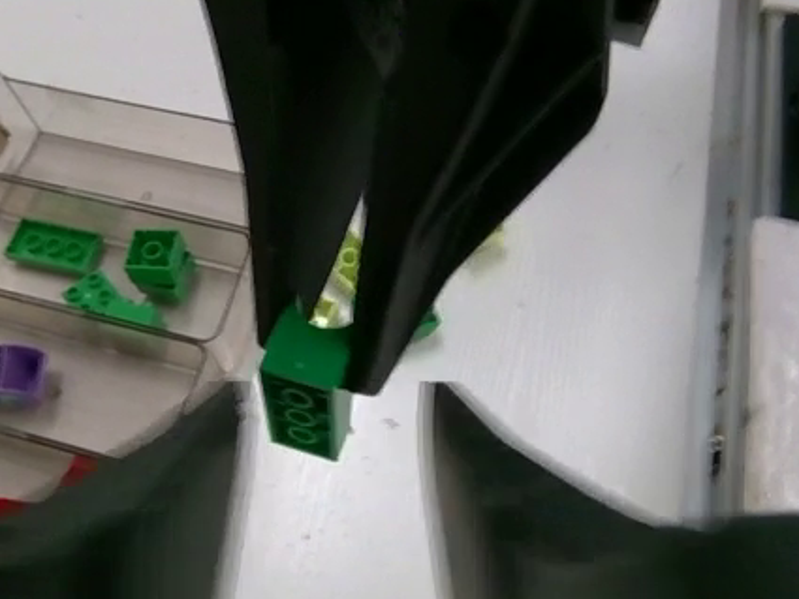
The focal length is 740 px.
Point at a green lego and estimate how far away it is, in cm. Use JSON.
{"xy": [42, 245], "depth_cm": 52.3}
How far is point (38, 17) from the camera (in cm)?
63.0
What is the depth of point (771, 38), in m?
0.57
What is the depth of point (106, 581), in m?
0.07
